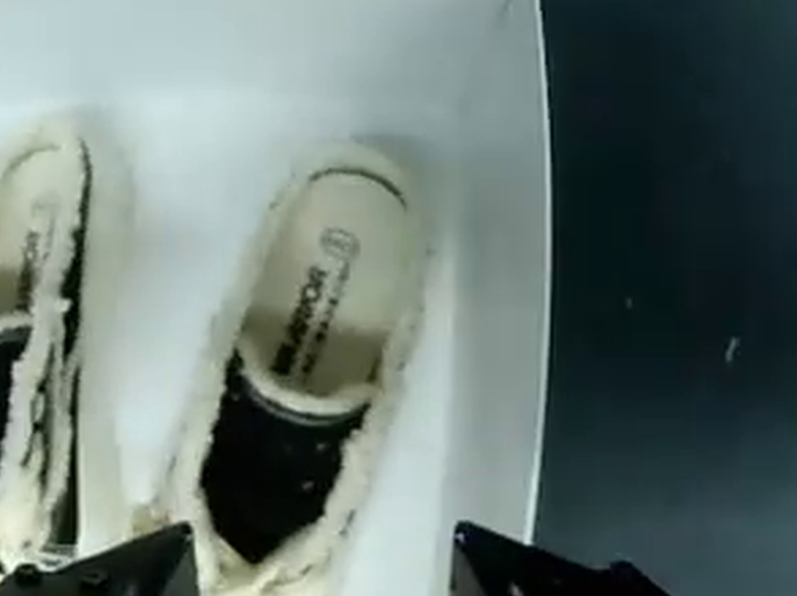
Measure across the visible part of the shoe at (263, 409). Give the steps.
True size ≈ 7.7 cm
Edge pixels: (196, 387), (382, 449)
Size in the image = √((382 − 196)² + (449 − 387)²) = 196 px
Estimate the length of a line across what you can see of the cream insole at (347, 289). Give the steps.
True size ≈ 6.3 cm
Edge pixels: (267, 254), (401, 312)
Size in the image = √((401 − 267)² + (312 − 254)²) = 146 px
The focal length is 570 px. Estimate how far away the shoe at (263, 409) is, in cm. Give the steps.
Depth = focal length × true size ÷ size in the image = 570 × 7.7 ÷ 196 = 22.4 cm
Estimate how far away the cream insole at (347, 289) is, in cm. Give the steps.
Depth = focal length × true size ÷ size in the image = 570 × 6.3 ÷ 146 = 24.6 cm
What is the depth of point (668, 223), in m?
0.28
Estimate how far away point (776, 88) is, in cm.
28.7
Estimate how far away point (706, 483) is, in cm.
28.1
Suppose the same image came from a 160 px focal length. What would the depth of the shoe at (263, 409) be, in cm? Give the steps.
Depth = focal length × true size ÷ size in the image = 160 × 7.7 ÷ 196 = 6.3 cm
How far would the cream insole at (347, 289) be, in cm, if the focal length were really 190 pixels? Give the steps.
Depth = focal length × true size ÷ size in the image = 190 × 6.3 ÷ 146 = 8.2 cm
